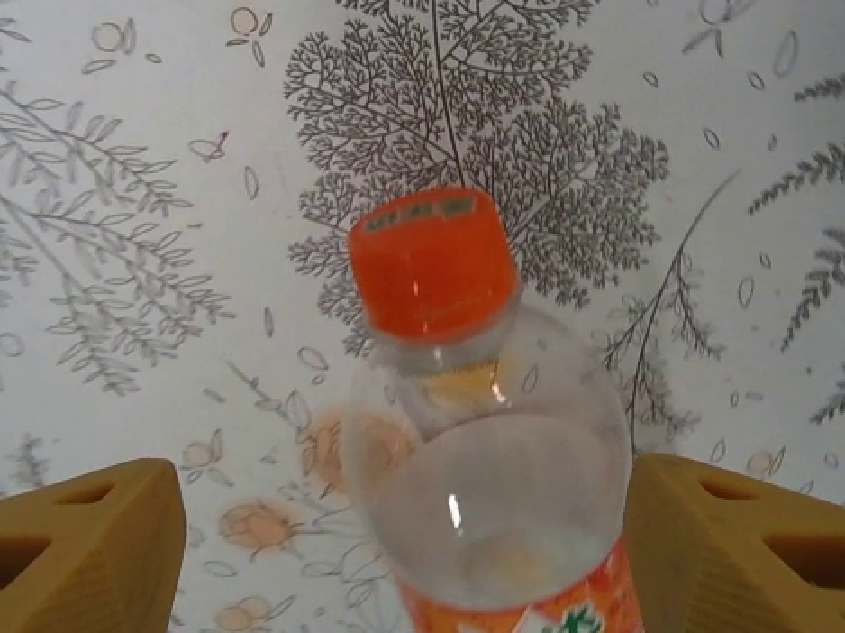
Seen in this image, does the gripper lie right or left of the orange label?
Left

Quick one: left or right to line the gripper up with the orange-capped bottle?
Right

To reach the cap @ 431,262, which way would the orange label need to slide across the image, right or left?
Left

